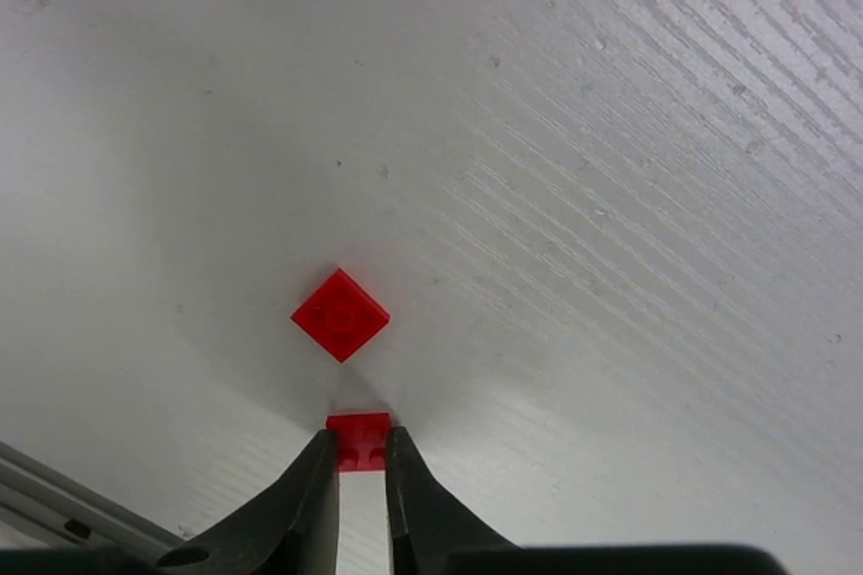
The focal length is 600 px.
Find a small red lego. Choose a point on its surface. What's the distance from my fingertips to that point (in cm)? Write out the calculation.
Where the fingertips would meet: pixel (364, 441), depth: about 14.9 cm
Small red lego: pixel (341, 316), depth: about 13.3 cm
Ahead = object depth - fingertip depth = 13.3 - 14.9 = -1.6 cm
Right of the fingertips: about -0.5 cm
Down from the fingertips: about -3.0 cm
Total distance = sqrt(ahead^2 + right^2 + down^2) = sqrt((-1.6)^2 + (-0.5)^2 + (-3.0)^2) = 3.4 cm
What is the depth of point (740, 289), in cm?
12.3
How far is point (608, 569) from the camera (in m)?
0.033
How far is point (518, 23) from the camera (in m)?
0.104
